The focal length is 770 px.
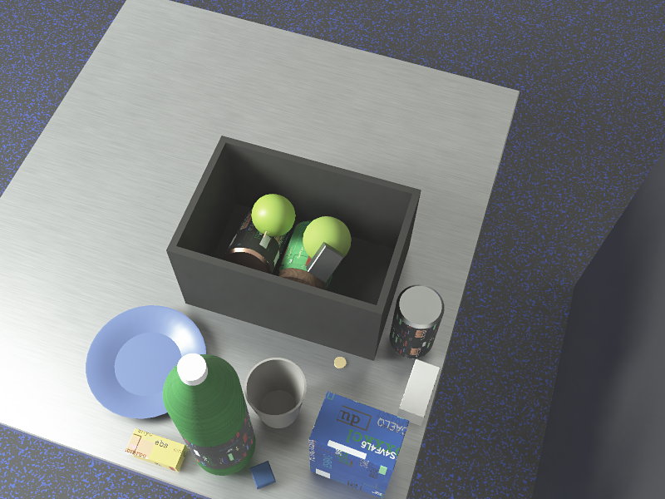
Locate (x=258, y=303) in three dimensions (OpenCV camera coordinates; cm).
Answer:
(-10.4, 7.7, 109.2)

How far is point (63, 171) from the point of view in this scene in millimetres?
1294

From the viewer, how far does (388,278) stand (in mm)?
1017

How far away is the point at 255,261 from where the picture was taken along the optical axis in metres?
1.112

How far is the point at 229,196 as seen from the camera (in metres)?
1.212

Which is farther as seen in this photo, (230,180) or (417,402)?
(230,180)

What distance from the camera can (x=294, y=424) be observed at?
43.10 inches

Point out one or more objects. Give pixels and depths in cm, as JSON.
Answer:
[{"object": "box", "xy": [418, 392], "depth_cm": 107.5}, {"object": "plate", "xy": [139, 358], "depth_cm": 113.4}, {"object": "block", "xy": [324, 262], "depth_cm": 105.8}, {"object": "cup", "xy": [276, 391], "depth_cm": 111.3}]

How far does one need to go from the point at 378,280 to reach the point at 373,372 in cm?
14.8

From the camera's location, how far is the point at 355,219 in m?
1.191

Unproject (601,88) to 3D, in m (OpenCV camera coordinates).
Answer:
(0.772, -0.462, 2.221)

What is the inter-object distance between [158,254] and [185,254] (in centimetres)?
20.7

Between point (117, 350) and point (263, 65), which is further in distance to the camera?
point (263, 65)

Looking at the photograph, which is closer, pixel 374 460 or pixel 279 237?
pixel 374 460

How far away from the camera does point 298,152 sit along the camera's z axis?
4.328 feet

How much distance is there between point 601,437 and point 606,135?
1.118m

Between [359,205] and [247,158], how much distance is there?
179mm

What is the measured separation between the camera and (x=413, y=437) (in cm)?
108.9
